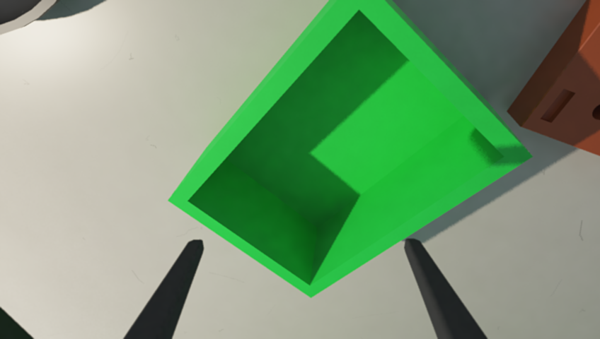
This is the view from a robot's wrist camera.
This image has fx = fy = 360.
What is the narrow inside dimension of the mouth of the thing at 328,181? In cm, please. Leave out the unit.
9
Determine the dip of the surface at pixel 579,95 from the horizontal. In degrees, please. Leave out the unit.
0
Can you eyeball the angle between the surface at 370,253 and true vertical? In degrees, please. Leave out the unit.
90
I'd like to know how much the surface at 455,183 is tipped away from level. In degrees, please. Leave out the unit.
90
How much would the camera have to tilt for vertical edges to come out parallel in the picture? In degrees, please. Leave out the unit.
57
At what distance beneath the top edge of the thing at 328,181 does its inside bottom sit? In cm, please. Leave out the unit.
5
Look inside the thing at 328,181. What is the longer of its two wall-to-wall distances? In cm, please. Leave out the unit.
13
